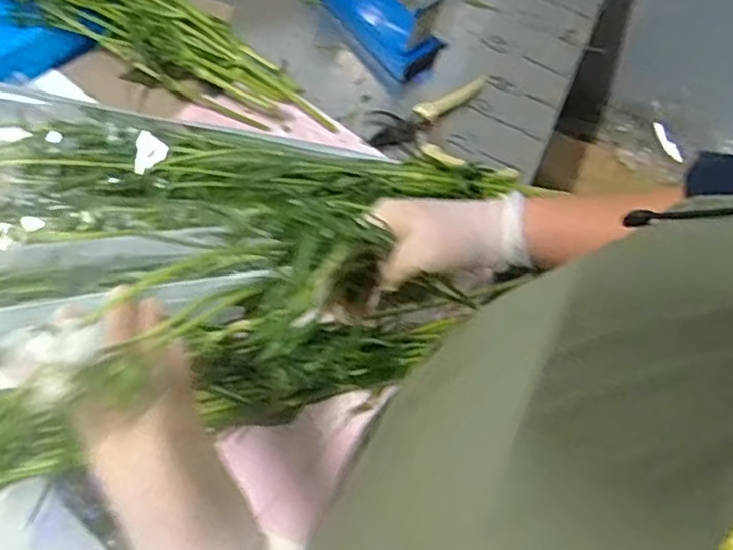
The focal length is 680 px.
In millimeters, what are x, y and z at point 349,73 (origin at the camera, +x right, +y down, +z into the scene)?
(-20, -225, 738)

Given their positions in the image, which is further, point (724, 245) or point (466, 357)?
point (466, 357)

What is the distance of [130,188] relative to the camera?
629mm

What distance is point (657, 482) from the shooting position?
19.3 cm

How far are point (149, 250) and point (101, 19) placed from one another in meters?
0.268

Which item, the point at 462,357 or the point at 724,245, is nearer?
the point at 724,245

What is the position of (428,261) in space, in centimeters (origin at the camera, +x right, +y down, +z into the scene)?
(4.0, -1.0, 46.0)

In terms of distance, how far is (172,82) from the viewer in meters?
0.678

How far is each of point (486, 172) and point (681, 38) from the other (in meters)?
0.731

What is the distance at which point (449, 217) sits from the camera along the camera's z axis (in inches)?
18.41

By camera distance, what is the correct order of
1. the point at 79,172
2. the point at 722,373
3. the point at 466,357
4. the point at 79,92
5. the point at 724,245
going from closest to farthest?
the point at 722,373, the point at 724,245, the point at 466,357, the point at 79,172, the point at 79,92

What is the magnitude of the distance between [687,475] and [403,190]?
0.496 meters

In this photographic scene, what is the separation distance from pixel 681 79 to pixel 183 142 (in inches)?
38.92

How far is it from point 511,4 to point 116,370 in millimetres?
652

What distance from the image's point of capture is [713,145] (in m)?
1.324

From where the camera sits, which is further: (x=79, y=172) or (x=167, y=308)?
(x=79, y=172)

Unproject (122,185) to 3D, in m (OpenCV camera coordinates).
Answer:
(-0.235, -0.086, 0.627)

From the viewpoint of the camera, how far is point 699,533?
0.178 m

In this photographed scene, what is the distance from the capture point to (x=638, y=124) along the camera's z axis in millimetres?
1340

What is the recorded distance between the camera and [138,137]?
24.52 inches

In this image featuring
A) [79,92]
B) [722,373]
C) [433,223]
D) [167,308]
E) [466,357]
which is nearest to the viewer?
[722,373]

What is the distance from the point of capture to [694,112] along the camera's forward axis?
129.1cm

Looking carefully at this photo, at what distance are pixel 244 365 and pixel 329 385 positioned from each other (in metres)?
0.075
